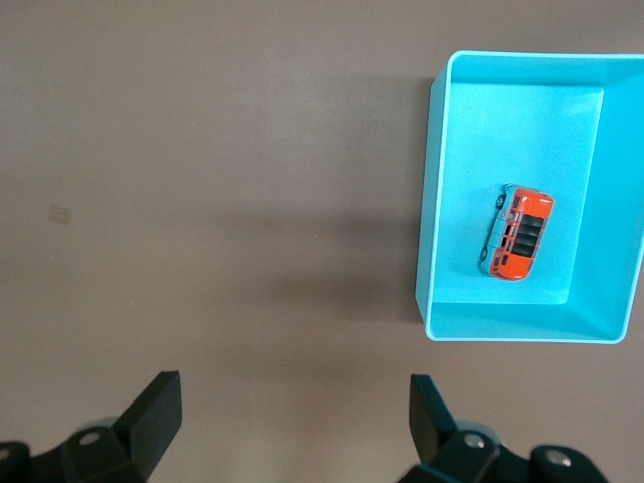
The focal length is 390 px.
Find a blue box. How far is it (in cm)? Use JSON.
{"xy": [548, 123], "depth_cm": 50.3}
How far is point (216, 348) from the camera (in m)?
0.576
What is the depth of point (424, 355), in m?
0.578
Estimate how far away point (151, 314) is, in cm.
56.4
